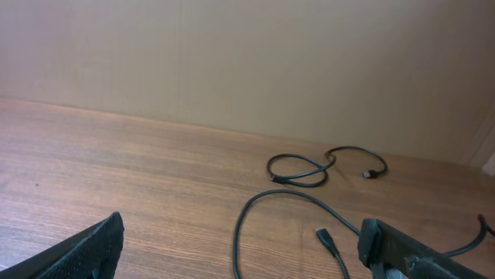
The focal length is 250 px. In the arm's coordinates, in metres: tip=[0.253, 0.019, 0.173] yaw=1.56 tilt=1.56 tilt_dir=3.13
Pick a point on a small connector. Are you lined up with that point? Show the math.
Small connector: at (326, 239)
Where the gripper would land if it went straight down: below the image
Offset right in the image ≈ 0.131 m
Offset up in the image ≈ 0.176 m
Image right, in the arm's axes = (cos(yaw), sin(yaw)) = (cos(1.56), sin(1.56)) = (0.011, 1.000)
Image up, in the arm's axes = (-sin(yaw), cos(yaw)) = (-1.000, 0.011)
Move = offset right * image right + offset up * image up = 0.131 * (0.011, 1.000) + 0.176 * (-1.000, 0.011) = (-0.175, 0.133) m
Target = tip + move = (0.253, 0.019) + (-0.175, 0.133) = (0.078, 0.152) m
Length of the move = sqrt((-0.175)^2 + 0.133^2) = 0.220 m
Lined up (within 0.02 m)? 0.220 >= 0.02, so no
